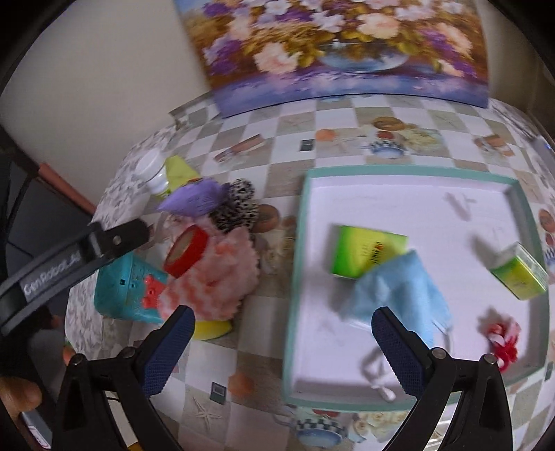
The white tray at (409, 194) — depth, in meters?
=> The white tray at (409, 194) has a depth from the camera of 0.204 m.
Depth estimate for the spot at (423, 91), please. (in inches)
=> The range from the camera to the spot at (423, 91) is 10.0 in.
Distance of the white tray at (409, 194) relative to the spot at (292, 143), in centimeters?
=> The direct distance between the spot at (292, 143) and the white tray at (409, 194) works out to 18.2 cm.
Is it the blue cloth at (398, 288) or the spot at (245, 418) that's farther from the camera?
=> Of the blue cloth at (398, 288) and the spot at (245, 418), the more remote from the camera is the spot at (245, 418).
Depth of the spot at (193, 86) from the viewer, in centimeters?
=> The spot at (193, 86) sits 41.5 cm from the camera.
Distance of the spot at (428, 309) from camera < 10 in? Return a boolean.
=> true
